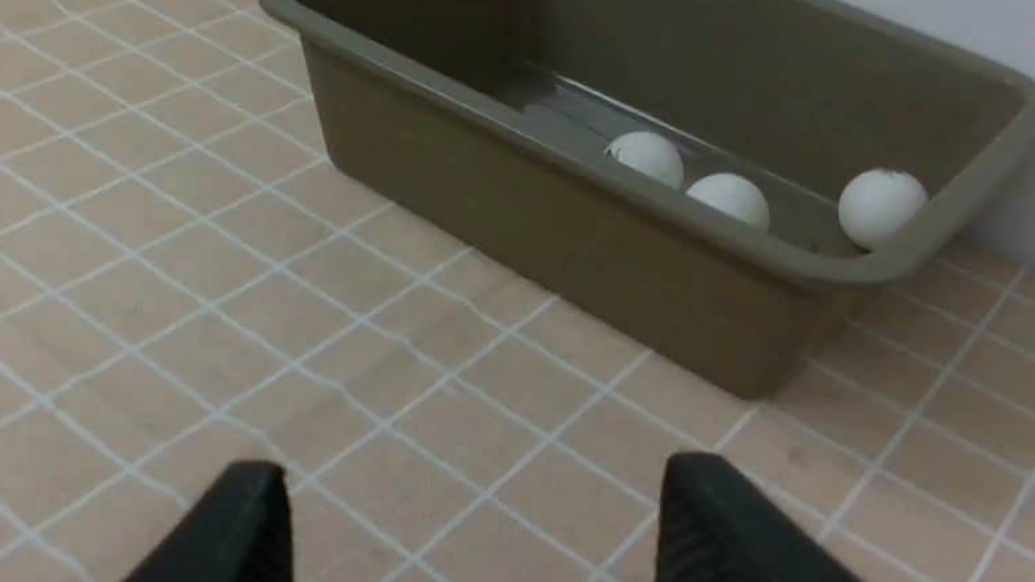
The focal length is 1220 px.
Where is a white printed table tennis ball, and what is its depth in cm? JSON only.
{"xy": [881, 199], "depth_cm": 56.1}
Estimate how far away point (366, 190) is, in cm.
57.6
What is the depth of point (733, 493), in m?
0.104
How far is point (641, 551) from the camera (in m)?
0.416
